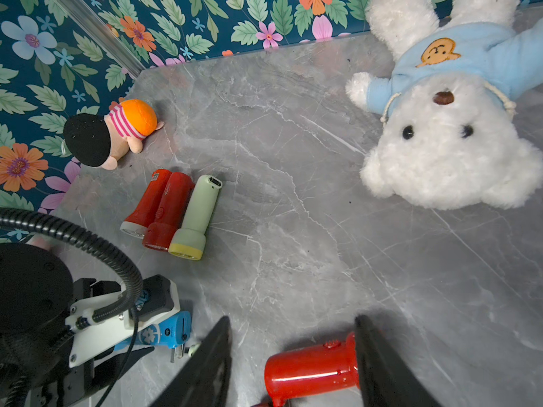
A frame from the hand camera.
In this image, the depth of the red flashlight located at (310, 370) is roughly 0.21 m.
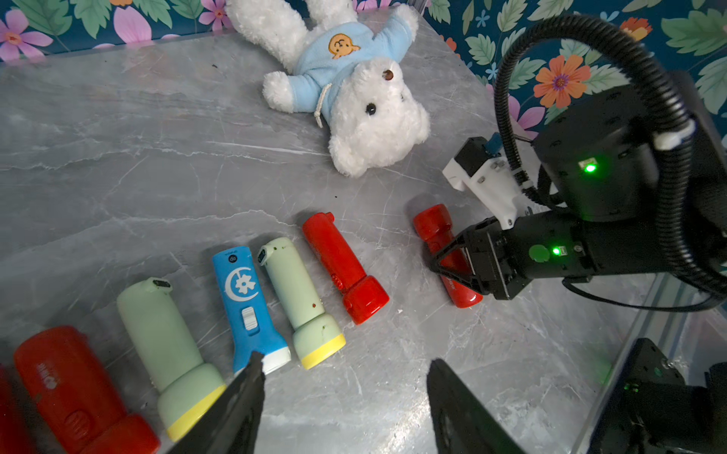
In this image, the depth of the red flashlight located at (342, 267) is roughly 0.27 m.
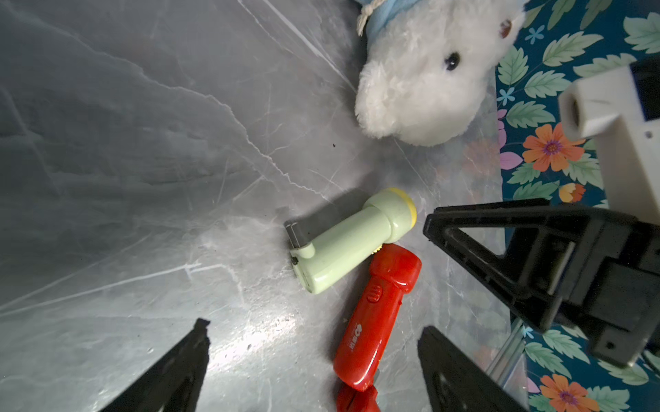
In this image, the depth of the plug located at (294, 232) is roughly 0.18 m.
